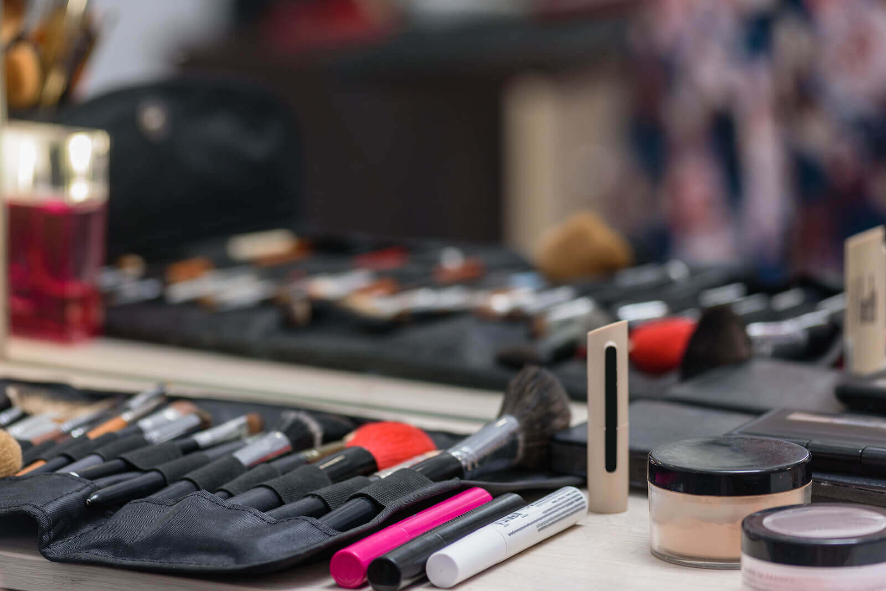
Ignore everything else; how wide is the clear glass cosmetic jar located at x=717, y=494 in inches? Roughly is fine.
3 inches
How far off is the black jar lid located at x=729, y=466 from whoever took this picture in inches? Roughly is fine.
32 inches
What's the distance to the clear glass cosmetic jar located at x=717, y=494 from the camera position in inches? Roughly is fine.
32 inches
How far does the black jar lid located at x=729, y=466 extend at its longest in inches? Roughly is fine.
3 inches
